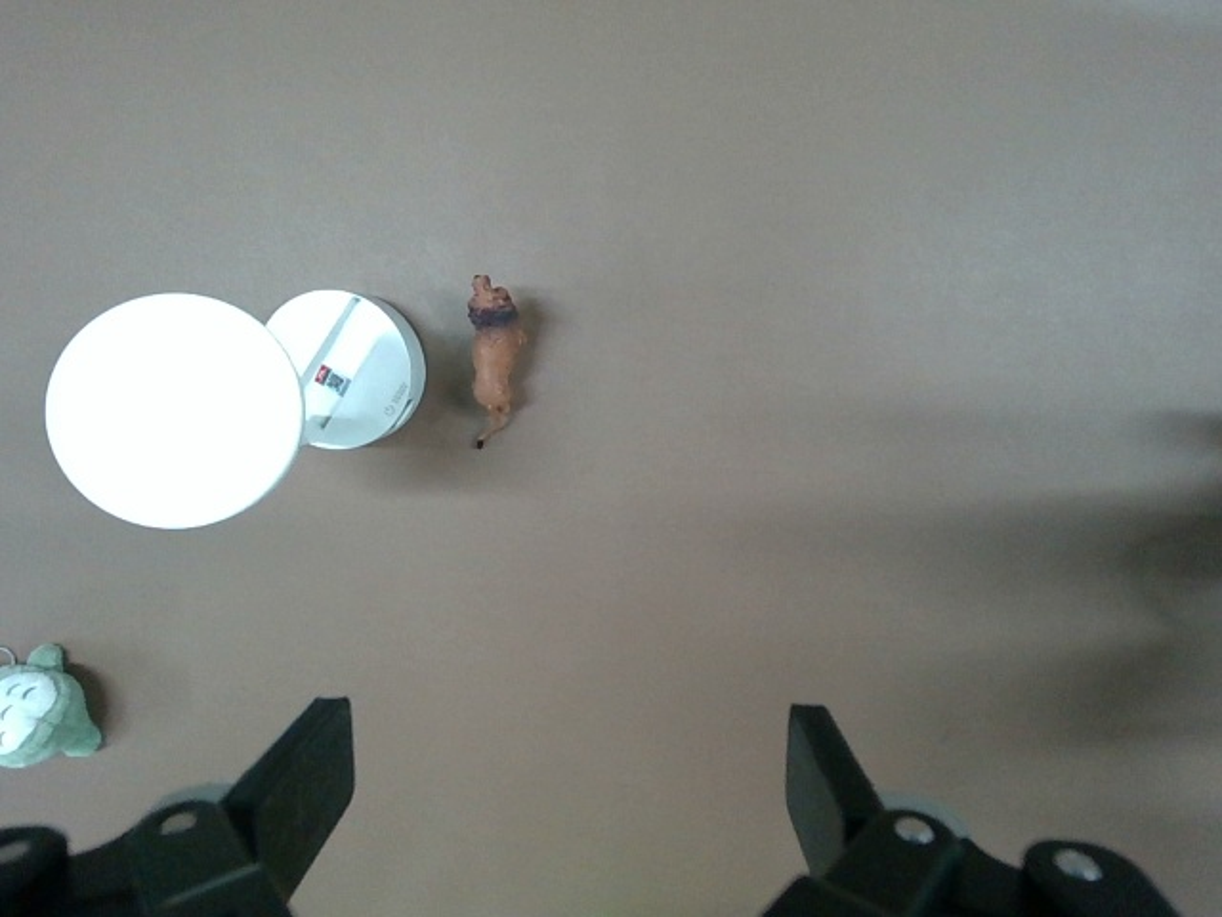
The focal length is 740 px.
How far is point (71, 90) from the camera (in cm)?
54.7
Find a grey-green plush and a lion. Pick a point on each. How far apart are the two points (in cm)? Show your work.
Grey-green plush: at (39, 713), depth ≈ 58.3 cm
Lion: at (499, 358), depth ≈ 52.0 cm
Offset across the image ≈ 46.5 cm
Depth offset = 58.3 − 52.0 = 6.3 cm
Distance = √(offset across the image² + depth offset²) = √(46.5² + 6.3²) = 46.9 cm
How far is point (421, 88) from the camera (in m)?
0.541
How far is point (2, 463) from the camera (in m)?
0.599
